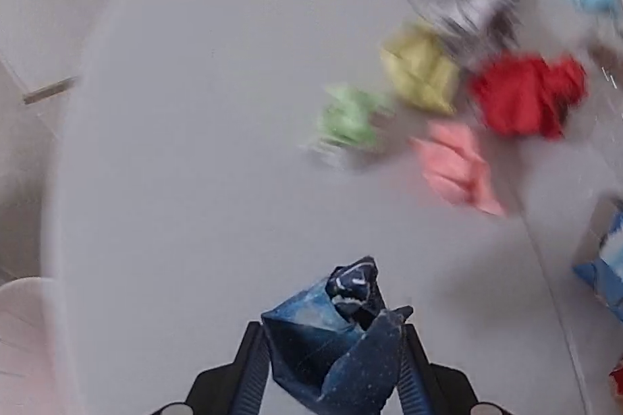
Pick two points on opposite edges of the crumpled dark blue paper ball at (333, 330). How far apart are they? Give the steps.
Actual size ≈ 3.9 cm
Edges: (307, 288), (382, 409)
Size in pixels = sqrt((382 - 307)^2 + (409 - 288)^2) = 142 px
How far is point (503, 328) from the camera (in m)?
0.186
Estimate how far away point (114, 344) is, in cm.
17.1
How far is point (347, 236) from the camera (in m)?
0.198
